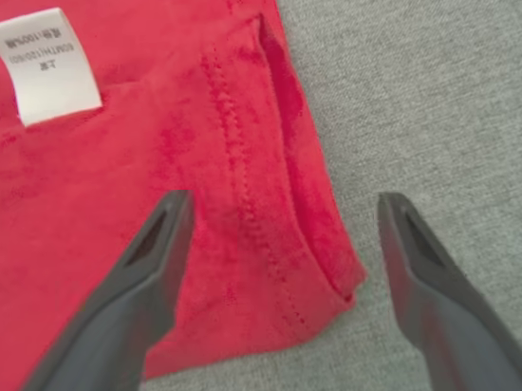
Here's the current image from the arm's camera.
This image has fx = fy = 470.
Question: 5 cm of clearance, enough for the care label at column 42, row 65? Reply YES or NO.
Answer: YES.

